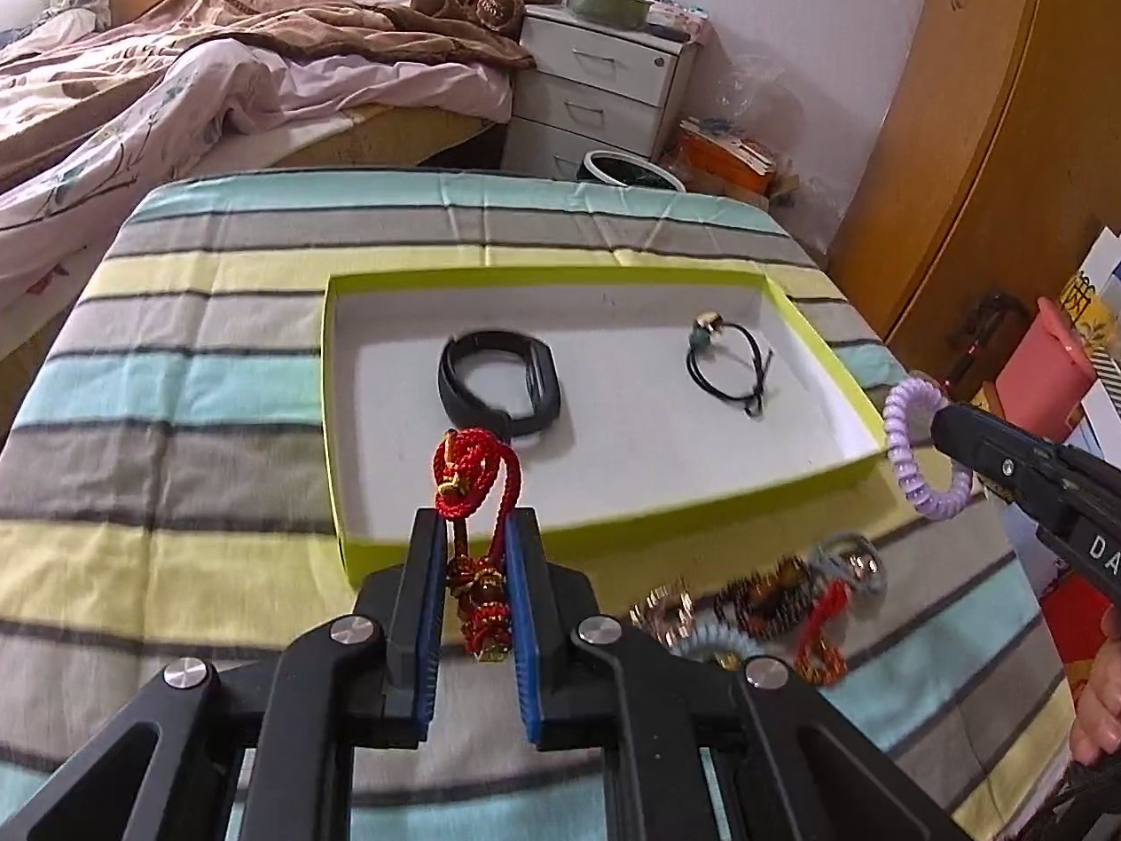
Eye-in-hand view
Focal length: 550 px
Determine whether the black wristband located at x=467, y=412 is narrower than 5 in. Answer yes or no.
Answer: yes
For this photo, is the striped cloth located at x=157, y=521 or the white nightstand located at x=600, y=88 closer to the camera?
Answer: the striped cloth
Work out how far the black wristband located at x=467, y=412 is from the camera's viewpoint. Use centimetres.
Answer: 23.1 cm
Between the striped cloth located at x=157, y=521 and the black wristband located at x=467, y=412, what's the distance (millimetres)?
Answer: 138 mm
